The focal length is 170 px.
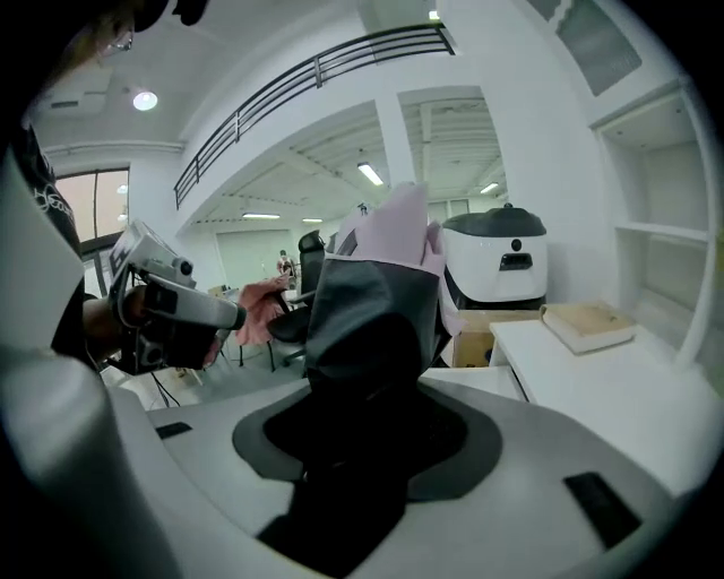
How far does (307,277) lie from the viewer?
163.3 cm

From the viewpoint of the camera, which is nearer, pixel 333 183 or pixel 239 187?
pixel 239 187

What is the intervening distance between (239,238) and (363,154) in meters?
4.00

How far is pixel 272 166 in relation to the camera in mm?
2329

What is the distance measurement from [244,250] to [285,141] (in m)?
3.76

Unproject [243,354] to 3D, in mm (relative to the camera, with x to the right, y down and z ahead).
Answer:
(-1488, 787, 1790)

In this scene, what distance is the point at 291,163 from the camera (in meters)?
2.30

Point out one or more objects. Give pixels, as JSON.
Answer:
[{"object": "umbrella", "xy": [380, 282]}]

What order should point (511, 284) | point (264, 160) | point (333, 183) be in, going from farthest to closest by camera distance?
point (333, 183) → point (264, 160) → point (511, 284)

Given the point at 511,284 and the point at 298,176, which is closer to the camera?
the point at 511,284

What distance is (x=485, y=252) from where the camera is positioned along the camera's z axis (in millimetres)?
661

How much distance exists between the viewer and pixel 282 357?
1.70 metres

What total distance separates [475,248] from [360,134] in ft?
8.47

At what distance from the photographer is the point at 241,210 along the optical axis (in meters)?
3.69

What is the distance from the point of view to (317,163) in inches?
106.31

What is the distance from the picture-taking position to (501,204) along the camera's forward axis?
177.41 inches

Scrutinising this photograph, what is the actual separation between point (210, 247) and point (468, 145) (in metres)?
6.54

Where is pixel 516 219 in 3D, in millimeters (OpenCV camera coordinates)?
(683, -319, 583)
